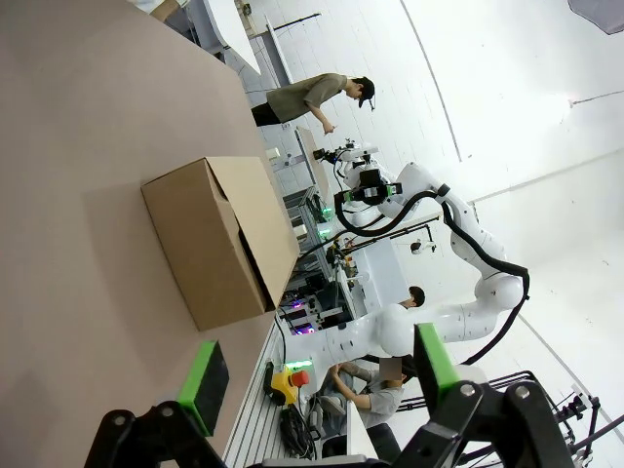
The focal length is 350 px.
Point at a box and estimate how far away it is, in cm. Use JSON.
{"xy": [221, 223], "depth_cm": 35.5}
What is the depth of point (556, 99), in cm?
346.7
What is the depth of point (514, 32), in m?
3.348
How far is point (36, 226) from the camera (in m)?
0.198
